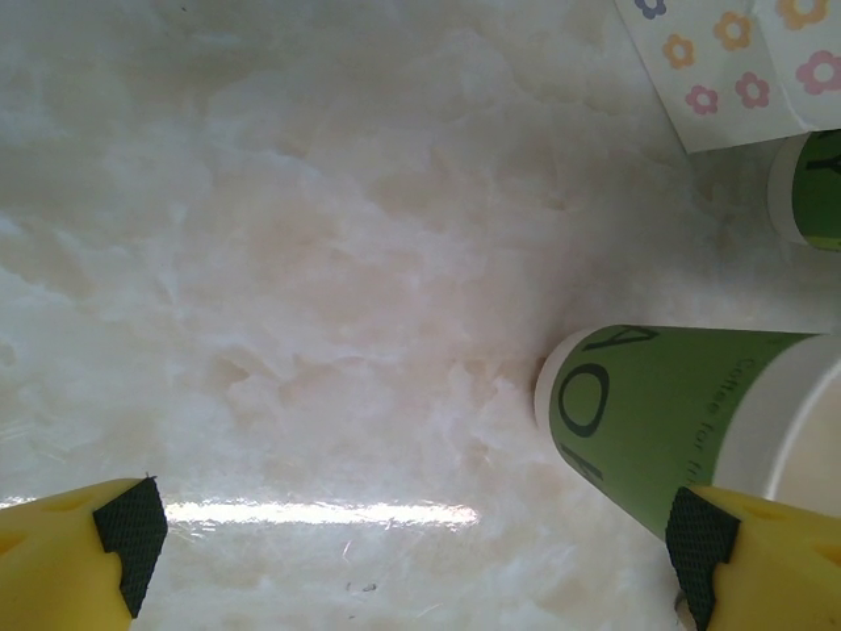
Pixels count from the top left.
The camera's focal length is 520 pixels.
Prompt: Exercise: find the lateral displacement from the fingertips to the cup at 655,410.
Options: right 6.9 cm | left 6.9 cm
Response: right 6.9 cm

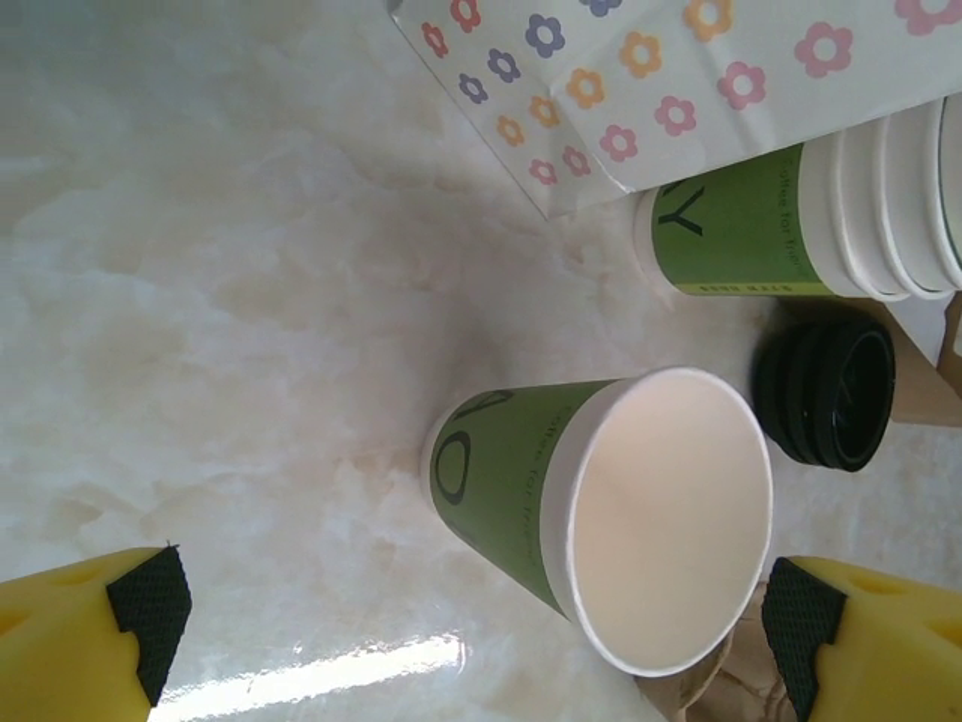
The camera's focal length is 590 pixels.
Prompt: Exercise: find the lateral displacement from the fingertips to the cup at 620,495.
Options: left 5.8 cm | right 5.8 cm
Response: right 5.8 cm

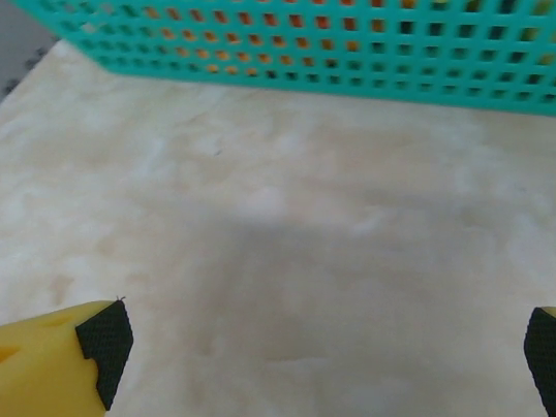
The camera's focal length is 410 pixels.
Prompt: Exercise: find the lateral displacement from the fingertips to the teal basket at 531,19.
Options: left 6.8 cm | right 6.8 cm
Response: right 6.8 cm

